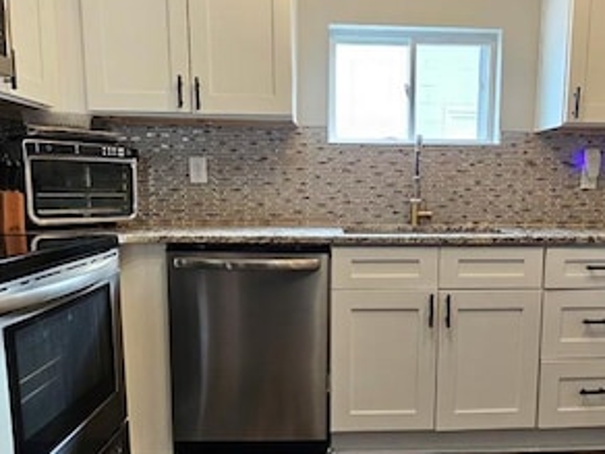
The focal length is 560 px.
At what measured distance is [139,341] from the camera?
2229 millimetres

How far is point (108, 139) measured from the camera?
2355 mm

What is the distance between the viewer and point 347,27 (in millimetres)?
2761

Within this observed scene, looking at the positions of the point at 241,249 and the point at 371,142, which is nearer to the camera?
the point at 241,249

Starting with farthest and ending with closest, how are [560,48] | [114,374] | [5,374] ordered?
[560,48] → [114,374] → [5,374]

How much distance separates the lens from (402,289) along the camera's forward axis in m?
2.19

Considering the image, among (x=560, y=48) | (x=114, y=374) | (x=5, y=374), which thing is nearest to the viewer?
(x=5, y=374)

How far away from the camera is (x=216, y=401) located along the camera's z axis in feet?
7.35

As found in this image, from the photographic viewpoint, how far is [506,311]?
7.16ft

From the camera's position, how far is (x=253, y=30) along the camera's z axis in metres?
2.39

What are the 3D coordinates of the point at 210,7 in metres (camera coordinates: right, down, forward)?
(-0.36, -0.88, 2.38)

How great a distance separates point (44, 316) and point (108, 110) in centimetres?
115

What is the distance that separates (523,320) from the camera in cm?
218

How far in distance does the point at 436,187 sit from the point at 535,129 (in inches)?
22.2

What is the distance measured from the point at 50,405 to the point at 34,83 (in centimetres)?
120

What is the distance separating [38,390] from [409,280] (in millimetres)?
1309

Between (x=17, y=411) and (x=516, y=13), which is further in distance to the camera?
(x=516, y=13)

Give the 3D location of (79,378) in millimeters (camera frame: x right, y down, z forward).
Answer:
(-661, 462, 1755)

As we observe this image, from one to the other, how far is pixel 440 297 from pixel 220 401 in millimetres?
963

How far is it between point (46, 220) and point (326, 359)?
3.77ft

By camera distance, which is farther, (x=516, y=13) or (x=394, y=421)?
(x=516, y=13)

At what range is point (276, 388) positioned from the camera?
2228 millimetres

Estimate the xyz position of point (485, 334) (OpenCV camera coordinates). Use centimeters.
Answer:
(75, 44, 219)
